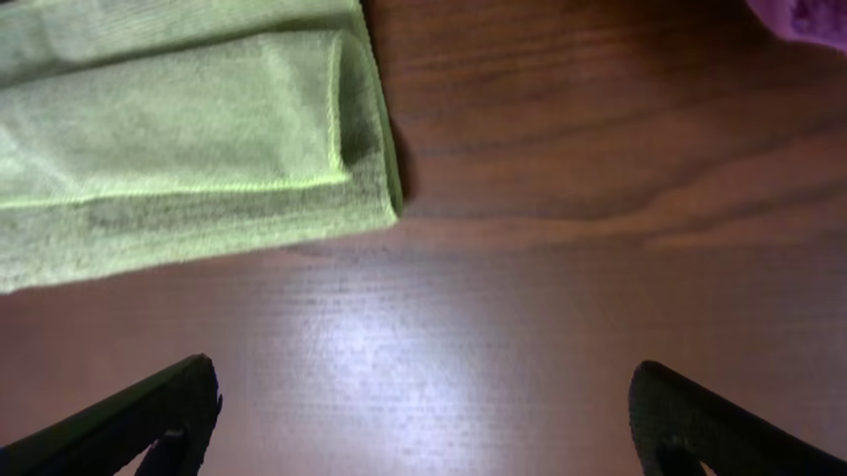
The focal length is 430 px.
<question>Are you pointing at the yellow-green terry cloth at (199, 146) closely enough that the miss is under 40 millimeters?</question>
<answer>nope</answer>
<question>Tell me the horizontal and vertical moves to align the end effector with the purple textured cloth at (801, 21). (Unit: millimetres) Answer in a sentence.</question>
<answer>Adjust 109 millimeters to the right and 76 millimeters up.</answer>
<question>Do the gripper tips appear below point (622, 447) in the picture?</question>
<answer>Nope.</answer>
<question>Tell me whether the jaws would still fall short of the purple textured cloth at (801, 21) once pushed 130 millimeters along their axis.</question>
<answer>nope</answer>
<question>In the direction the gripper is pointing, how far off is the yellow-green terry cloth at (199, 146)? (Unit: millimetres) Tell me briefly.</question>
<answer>109 millimeters from the fingertips.</answer>
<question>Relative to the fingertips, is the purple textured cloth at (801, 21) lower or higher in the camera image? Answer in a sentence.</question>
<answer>In the camera image, the purple textured cloth at (801, 21) appears higher than the fingertips.</answer>
